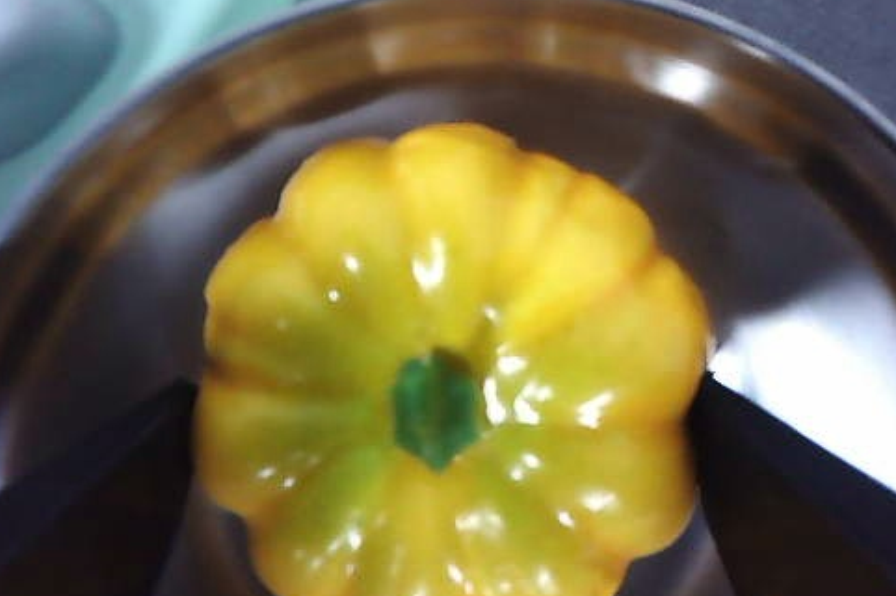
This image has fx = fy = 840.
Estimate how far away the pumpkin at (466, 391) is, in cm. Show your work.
True size ≈ 6.0 cm
Opposite edges: (207, 369), (685, 411)
Size in pixels = √((685 - 207)² + (411 - 369)²) = 480 px
Depth = focal length × true size / size in pixels = 840 × 6.0 / 480 = 10.5 cm
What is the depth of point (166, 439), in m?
0.109
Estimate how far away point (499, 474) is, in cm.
10.0
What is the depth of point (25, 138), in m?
0.161
